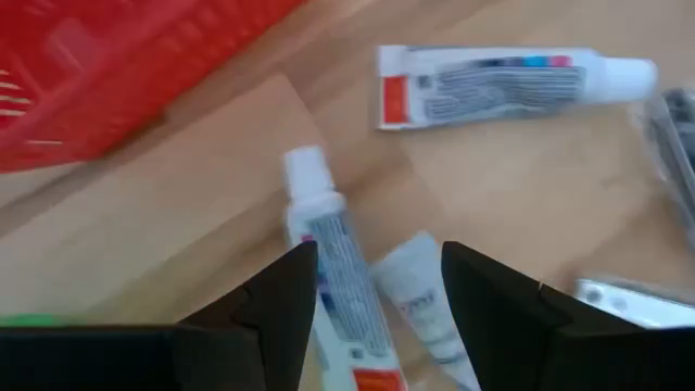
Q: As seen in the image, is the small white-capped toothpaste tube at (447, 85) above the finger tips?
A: yes
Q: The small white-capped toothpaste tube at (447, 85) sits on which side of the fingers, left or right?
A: right
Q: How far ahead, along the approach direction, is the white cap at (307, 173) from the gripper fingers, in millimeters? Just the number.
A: 31
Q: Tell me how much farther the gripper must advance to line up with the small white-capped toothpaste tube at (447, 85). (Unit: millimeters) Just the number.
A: 48
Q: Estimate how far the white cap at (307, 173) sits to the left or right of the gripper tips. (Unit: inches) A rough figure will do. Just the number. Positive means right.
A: -1
